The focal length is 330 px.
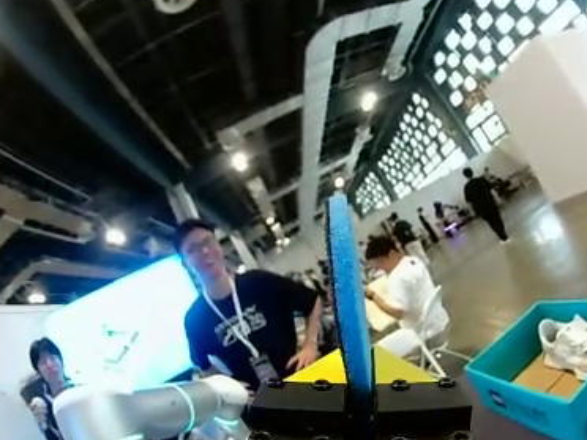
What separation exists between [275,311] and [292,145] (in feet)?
21.497

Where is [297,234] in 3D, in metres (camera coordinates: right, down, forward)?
(0.091, 0.335, 7.896)

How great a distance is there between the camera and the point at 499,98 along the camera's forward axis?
499.9cm

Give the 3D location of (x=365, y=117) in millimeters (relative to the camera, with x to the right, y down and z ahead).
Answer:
(1672, -2498, 7654)

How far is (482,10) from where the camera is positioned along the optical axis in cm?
562.5

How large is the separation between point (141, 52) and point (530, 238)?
6914 mm

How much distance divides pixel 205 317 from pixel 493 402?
1.066 m

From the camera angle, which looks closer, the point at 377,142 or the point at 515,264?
the point at 515,264

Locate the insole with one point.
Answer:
(344,295)

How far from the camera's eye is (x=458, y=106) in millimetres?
6763

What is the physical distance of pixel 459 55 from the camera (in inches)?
249.32

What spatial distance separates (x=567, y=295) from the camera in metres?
2.057

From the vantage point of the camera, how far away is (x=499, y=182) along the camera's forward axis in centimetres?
636.5

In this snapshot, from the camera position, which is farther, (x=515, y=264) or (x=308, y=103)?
(x=308, y=103)

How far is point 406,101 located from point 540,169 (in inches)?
156.25

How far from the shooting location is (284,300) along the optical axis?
1.334 metres

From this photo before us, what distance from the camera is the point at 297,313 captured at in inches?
52.90

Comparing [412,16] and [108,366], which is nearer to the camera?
[108,366]
